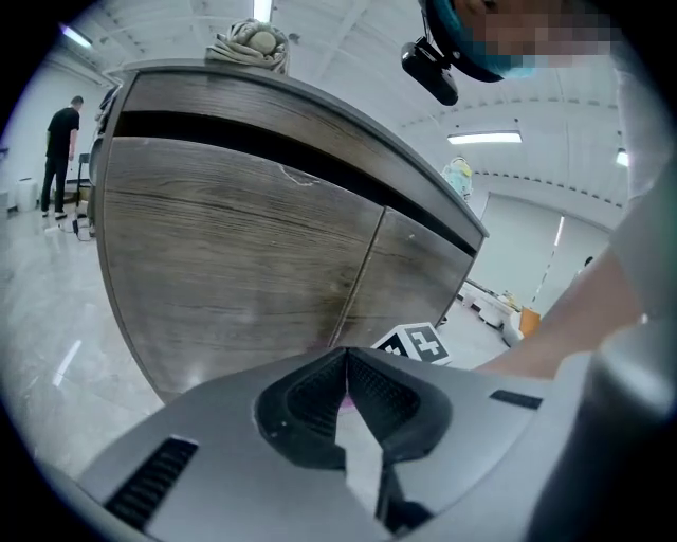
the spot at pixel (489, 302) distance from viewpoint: 240 cm
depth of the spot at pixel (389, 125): 241 cm
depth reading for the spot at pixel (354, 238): 22 cm
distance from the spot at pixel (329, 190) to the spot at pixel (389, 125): 363 cm
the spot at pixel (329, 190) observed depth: 18 cm
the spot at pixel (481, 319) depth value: 223 cm
